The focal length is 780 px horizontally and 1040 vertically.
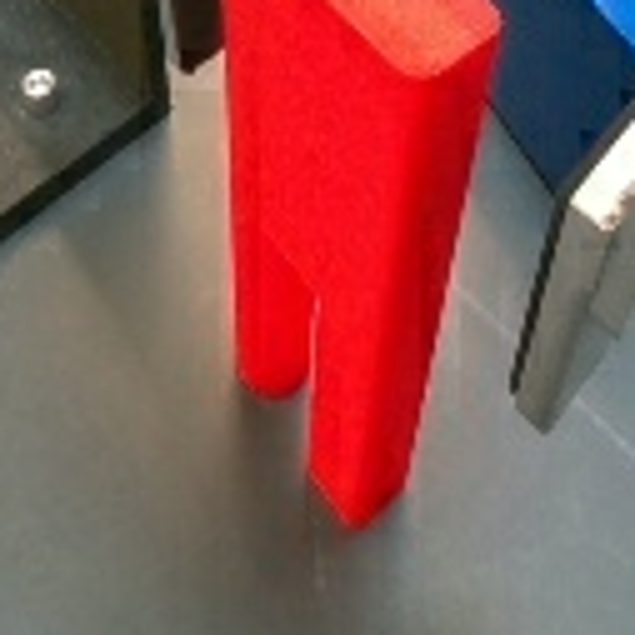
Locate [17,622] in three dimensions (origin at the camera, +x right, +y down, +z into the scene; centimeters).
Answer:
(-6.6, 5.0, 17.0)

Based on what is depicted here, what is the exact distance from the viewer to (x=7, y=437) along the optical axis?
19.1 cm

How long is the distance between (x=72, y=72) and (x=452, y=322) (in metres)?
0.132

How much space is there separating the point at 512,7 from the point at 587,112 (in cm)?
3.7

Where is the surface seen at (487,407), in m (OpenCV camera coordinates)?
(0.044, 0.018, 0.203)

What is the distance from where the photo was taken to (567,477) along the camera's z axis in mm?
194

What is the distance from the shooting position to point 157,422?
0.196 meters

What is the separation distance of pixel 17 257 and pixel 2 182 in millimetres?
18

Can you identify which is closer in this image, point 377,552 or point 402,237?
point 402,237

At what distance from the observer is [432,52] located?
10.8 cm

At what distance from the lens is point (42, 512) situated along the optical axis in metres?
0.183

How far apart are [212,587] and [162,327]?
0.058 meters

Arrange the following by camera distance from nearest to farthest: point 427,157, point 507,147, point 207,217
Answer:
point 427,157, point 207,217, point 507,147

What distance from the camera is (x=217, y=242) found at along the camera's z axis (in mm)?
224

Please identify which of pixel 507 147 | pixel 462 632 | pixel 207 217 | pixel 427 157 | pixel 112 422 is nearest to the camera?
pixel 427 157

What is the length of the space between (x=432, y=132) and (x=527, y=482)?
0.102 meters

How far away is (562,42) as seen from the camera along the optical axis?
219mm

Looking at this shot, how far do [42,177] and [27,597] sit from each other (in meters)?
0.093

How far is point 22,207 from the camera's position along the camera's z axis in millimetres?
221

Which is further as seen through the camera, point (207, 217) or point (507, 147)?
point (507, 147)

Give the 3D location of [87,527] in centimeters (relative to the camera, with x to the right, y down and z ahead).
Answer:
(-5.3, 3.7, 18.1)

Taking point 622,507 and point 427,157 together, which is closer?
point 427,157

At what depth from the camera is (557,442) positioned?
0.199m
